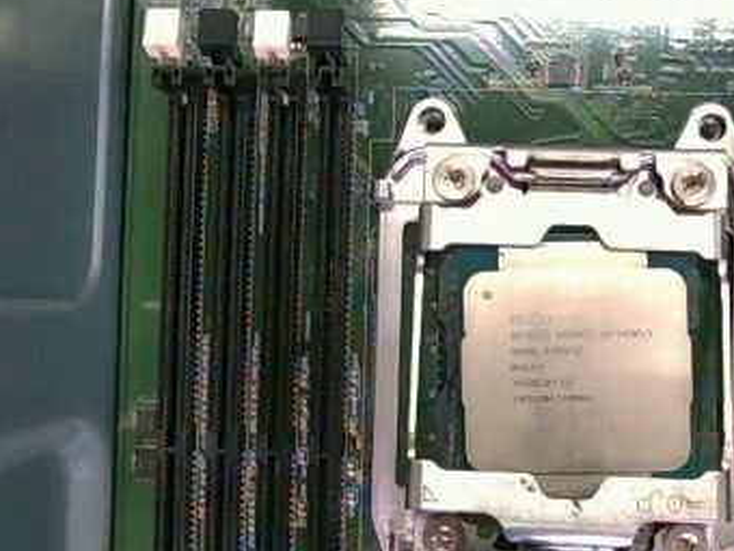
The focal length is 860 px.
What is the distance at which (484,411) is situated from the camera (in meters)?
0.162

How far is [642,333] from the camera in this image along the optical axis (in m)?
0.159

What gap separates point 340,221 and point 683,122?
7.2 centimetres

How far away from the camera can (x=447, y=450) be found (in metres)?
0.163

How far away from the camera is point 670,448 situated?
0.157 m

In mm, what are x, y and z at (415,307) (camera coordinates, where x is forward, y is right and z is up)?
(170, 10, -6)

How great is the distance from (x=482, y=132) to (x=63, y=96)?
79 millimetres

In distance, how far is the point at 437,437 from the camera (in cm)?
16.9

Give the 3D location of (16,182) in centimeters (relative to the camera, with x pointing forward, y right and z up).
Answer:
(14.5, -5.7, 1.5)

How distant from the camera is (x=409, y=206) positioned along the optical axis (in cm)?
17.2

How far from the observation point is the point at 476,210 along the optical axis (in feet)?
0.549

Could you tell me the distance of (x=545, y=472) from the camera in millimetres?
159

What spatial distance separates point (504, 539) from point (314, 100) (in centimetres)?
9.4

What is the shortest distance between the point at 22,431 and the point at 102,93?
6.7cm

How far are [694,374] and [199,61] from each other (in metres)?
0.114

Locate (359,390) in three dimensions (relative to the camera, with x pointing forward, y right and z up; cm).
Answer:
(17.3, -0.1, -2.3)

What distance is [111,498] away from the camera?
18.0cm

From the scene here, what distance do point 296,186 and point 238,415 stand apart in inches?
1.87
